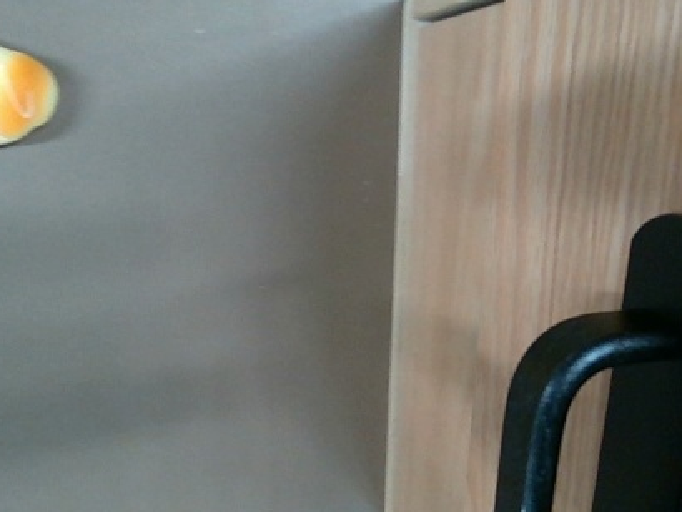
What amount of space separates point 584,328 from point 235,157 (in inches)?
10.23

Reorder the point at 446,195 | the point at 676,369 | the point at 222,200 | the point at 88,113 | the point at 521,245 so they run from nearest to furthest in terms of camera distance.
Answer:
the point at 676,369 < the point at 521,245 < the point at 446,195 < the point at 88,113 < the point at 222,200

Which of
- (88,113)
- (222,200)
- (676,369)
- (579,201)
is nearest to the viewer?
(676,369)

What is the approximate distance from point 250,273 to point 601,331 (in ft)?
0.875

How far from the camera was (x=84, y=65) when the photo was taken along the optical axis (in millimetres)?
334

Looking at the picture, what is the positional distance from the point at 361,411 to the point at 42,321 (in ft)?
0.634

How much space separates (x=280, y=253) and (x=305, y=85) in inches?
3.69

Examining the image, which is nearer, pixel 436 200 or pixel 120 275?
pixel 436 200

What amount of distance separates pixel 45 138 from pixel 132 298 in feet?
0.303

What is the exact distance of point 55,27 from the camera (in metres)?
0.328

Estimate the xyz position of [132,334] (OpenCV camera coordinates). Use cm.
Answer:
(-11.7, 4.5, 36.9)

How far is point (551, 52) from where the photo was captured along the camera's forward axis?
0.190 meters

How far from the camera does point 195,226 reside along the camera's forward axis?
36.2 cm

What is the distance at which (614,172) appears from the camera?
161 millimetres

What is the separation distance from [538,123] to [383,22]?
0.184m

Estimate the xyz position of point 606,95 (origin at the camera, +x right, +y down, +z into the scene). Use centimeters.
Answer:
(6.9, -4.1, 16.5)

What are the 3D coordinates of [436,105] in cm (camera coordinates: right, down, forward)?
(4.7, -7.3, 31.6)

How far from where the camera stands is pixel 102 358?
368mm

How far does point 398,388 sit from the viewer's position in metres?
0.399

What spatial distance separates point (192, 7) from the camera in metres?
0.337

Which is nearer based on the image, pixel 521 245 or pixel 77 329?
pixel 521 245

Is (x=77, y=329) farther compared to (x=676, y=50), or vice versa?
(x=77, y=329)

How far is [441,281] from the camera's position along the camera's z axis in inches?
12.48
